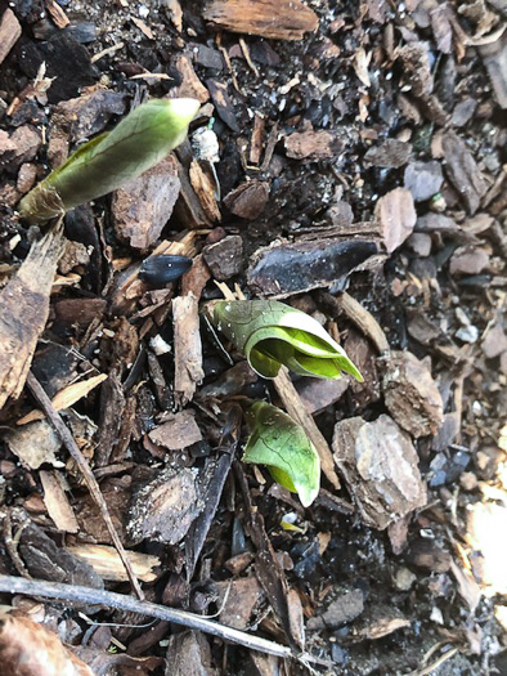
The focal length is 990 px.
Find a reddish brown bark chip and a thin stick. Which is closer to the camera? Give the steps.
Reddish brown bark chip: pixel (395, 216), depth ≈ 33.8 cm
Thin stick: pixel (86, 474), depth ≈ 27.4 cm
Depths: 27.4 < 33.8
Closer: thin stick
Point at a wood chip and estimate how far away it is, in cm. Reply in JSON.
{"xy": [187, 348], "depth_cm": 29.3}
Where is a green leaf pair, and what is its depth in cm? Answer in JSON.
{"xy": [111, 159], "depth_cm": 24.0}
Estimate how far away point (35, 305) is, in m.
0.27
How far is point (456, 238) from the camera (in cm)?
36.0
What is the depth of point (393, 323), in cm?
34.7
